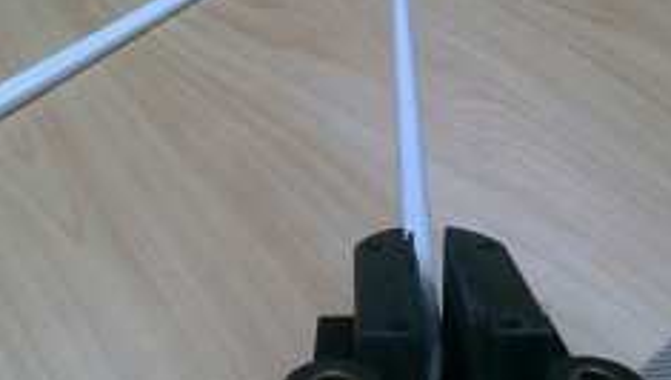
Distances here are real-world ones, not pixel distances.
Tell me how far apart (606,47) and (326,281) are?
0.514 ft

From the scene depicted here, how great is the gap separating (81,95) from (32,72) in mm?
25

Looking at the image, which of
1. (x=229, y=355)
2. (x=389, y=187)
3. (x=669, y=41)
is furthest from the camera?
(x=669, y=41)

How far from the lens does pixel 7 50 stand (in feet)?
0.979

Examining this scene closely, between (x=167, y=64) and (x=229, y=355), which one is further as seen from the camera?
(x=167, y=64)

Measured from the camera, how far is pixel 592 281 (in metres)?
0.207

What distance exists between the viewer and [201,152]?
0.837 ft

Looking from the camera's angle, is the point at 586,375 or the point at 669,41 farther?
the point at 669,41

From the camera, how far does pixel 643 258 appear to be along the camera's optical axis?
0.209 m

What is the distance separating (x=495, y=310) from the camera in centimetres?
7.8

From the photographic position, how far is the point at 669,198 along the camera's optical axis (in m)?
0.220

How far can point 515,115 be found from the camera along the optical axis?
248mm

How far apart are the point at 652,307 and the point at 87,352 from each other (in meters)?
0.193

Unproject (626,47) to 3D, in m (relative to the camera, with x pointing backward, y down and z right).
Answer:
(-0.260, -0.060, 0.124)

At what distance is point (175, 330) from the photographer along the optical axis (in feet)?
0.706

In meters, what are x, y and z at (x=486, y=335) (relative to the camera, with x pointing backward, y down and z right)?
(-0.074, 0.018, 0.018)

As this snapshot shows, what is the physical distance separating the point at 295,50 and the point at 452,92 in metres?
0.072

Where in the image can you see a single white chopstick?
(406, 110)
